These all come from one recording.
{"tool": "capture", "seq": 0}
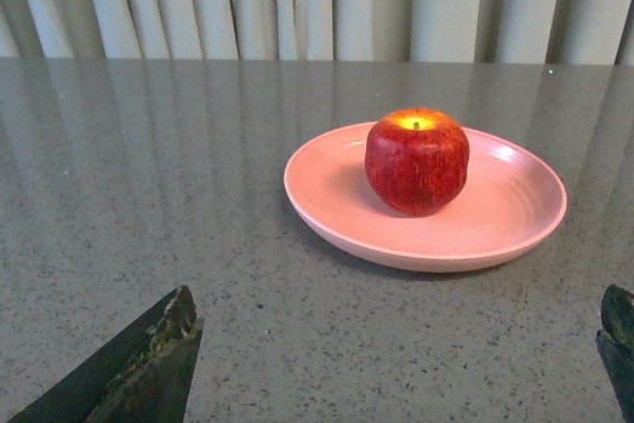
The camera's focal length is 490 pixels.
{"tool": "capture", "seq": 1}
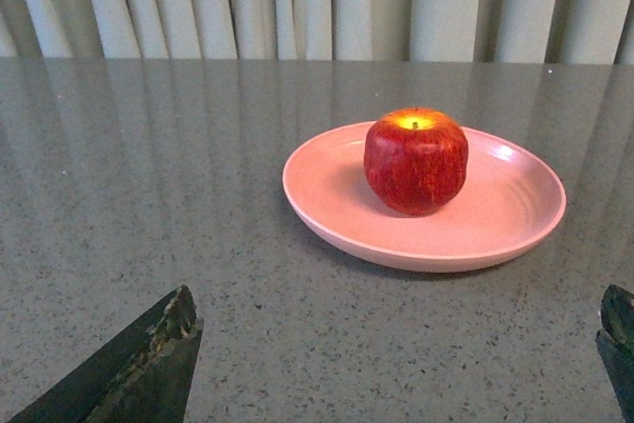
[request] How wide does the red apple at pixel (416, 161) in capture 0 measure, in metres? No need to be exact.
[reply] 0.07
